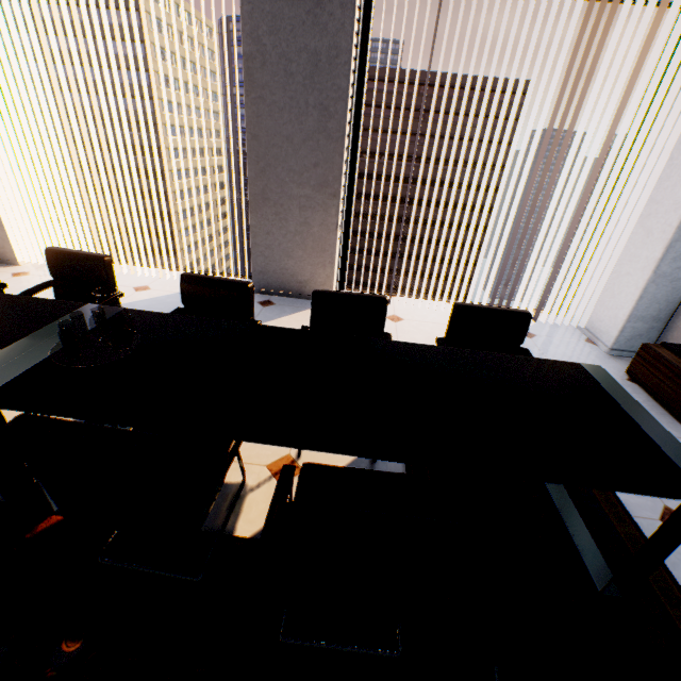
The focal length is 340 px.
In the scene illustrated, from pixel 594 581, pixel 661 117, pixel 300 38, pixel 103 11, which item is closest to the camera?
pixel 594 581

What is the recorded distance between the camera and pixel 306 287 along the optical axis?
13.5ft

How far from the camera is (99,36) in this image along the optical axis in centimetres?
5066

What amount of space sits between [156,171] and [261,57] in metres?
69.5

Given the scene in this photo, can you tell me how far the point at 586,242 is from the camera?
157 inches

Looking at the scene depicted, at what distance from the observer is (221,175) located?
79.8 m

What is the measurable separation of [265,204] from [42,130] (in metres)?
80.8

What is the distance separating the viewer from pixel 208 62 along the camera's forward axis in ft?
221

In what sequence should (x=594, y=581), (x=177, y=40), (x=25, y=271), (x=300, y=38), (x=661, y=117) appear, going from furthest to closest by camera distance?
(x=177, y=40), (x=25, y=271), (x=661, y=117), (x=300, y=38), (x=594, y=581)

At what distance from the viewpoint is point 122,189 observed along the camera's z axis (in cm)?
6116

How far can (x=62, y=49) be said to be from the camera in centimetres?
5184

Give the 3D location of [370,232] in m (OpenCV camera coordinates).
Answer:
(5.24, -18.66, 58.84)

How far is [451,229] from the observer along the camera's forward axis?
57375 millimetres

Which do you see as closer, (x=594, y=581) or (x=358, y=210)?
(x=594, y=581)

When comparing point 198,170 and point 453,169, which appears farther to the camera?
point 198,170

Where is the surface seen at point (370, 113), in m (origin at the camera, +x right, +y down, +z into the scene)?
(4.50, -33.69, 50.50)

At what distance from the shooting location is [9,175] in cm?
406

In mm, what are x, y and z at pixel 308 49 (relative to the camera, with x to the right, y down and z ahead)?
(-287, -2572, 3010)

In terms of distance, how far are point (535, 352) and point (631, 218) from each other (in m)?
1.70

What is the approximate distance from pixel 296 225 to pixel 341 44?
161 cm

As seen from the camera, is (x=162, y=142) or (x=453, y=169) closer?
(x=453, y=169)

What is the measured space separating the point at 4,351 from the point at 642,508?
340 cm

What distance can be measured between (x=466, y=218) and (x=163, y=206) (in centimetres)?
5357
